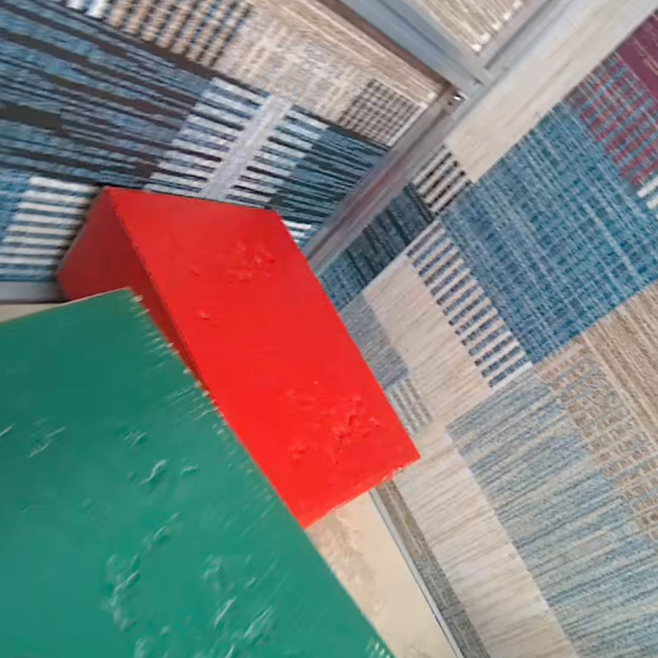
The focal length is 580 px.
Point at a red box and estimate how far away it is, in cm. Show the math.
Pixel: (214, 265)
Endpoints: (105, 190), (394, 472)
Span in the image = sqrt((394 - 105)^2 + (472 - 190)^2) = 404 px
True span: about 36.9 cm
Distance from the camera = focal length * true span / span in the image = 580 * 36.9 / 404 = 53.0 cm
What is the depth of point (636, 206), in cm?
61.4
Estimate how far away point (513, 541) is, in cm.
73.4
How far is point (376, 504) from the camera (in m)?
0.734
